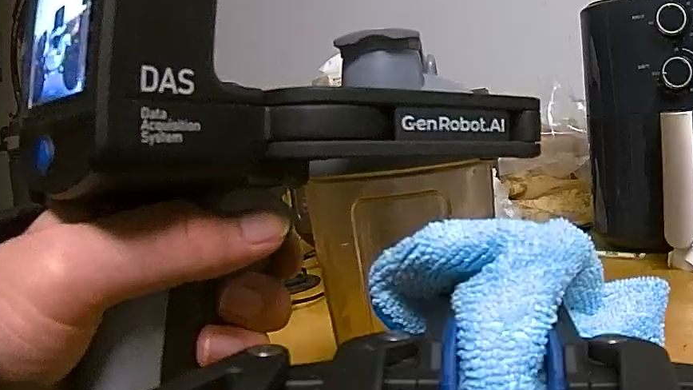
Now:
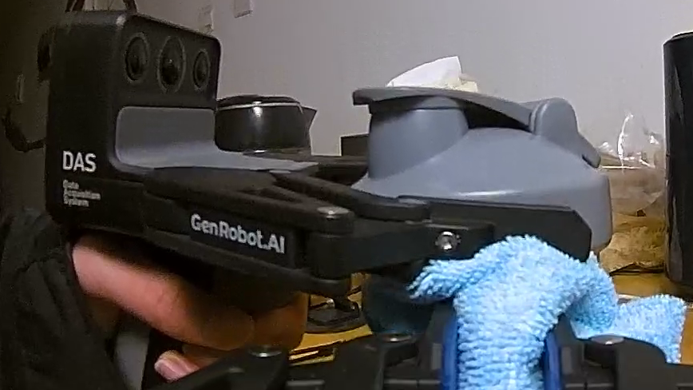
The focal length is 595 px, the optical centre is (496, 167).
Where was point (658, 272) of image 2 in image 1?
[587, 229]
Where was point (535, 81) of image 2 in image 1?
[468, 58]
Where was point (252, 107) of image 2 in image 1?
hidden
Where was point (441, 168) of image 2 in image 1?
hidden
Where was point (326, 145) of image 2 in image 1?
hidden
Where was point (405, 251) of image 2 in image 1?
moved
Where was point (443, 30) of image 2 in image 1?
[379, 13]
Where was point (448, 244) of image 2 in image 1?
moved
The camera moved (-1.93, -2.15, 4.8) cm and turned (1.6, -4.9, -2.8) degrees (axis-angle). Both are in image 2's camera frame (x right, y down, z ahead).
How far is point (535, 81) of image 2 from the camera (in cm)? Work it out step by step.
Same point in image 1: (468, 58)
Lens distortion: small
With the camera's turn undone = (468, 58) rotated by (-1.6, 4.9, 2.8) degrees = (524, 75)
Parallax in x = 524 − 535 = -11 px
Pixels from centre = 524 − 496 = 28 px
Depth = (focal length × move right − pixels from centre × move ahead) ÷ parallax = (595 × (-1.93) − 28 × 4.8) ÷ (-11) = (-1148.35 − 134.4) ÷ (-11) = -1282.75 ÷ (-11) = 116.6 cm
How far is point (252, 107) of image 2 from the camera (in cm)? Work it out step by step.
Same point in image 1: hidden, so can't triangulate
Estimated depth ≈ 83.1 cm
